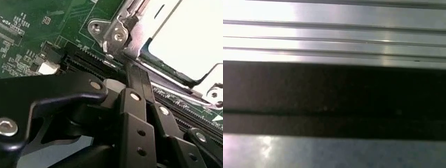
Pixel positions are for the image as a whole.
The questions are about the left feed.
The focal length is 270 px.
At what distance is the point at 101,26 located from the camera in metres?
0.148

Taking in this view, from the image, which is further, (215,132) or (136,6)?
(215,132)

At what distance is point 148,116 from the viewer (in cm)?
12.0

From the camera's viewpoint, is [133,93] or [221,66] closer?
[133,93]

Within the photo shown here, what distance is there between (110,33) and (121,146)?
81 mm

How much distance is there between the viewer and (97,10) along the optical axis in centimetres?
14.5

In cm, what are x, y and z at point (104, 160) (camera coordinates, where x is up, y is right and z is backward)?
(-2.4, -0.2, -8.1)

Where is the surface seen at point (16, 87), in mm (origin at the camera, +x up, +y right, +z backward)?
(-1, -31, -88)

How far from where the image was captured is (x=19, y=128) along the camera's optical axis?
7.3 cm

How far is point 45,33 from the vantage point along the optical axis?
0.503 feet

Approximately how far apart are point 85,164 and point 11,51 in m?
0.108

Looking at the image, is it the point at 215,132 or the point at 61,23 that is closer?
the point at 61,23

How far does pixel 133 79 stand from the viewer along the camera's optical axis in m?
0.138

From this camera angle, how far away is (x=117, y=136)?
0.089 meters

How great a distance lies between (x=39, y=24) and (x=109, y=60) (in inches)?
1.75

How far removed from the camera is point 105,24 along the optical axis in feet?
0.484

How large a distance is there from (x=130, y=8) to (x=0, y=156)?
99 millimetres
